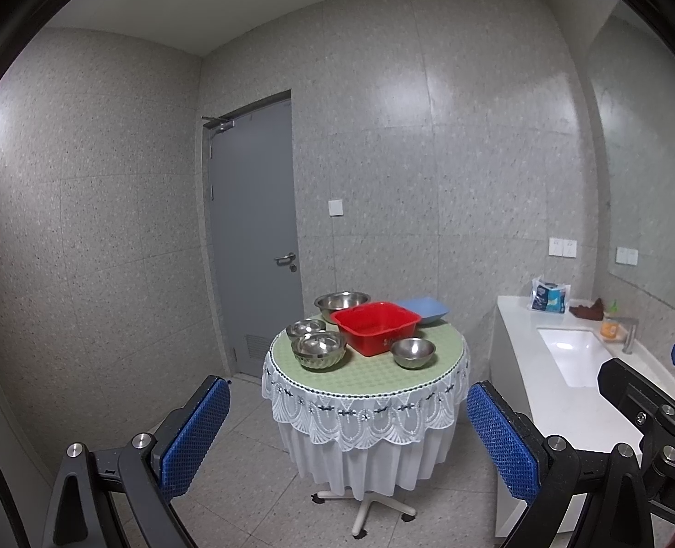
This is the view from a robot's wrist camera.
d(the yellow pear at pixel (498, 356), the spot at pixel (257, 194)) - no yellow pear in this image
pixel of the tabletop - (369, 373)
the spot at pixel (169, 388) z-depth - 1.85 metres
